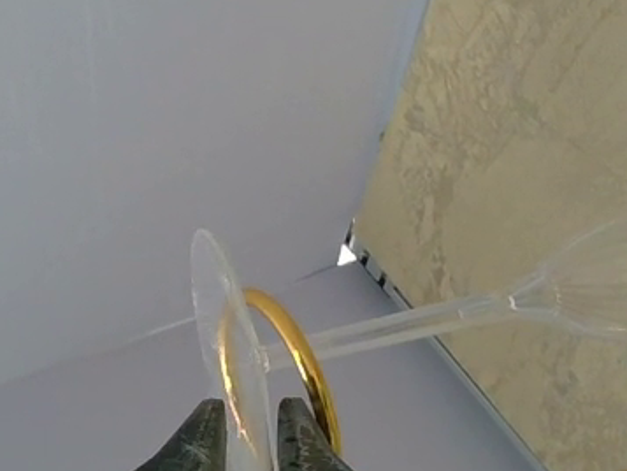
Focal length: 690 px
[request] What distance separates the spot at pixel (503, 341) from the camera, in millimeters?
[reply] Estimated at 529 millimeters.
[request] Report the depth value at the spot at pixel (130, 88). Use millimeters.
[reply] Looks like 432 millimeters.
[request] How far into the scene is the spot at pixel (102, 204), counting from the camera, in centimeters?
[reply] That's 48.3 centimeters.
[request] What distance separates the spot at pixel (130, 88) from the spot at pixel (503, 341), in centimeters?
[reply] 32.8 centimeters
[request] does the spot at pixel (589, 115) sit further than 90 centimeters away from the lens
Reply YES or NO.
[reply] NO
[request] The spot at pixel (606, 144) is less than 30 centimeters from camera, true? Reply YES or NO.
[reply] NO
